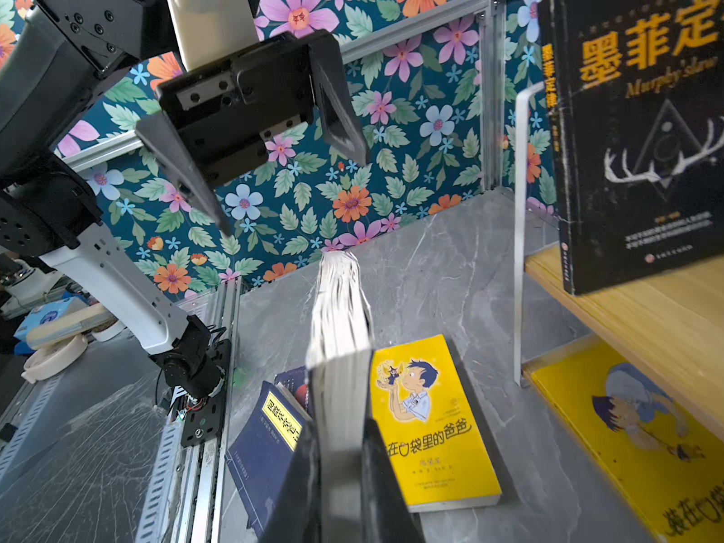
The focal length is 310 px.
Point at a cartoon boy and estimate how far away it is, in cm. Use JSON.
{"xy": [417, 379], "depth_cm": 46.0}
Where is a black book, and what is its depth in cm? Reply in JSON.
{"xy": [646, 69], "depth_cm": 20.5}
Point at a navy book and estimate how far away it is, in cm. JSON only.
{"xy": [260, 451], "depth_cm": 44.3}
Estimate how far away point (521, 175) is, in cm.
26.3
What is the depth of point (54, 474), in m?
0.55
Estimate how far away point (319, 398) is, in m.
0.08
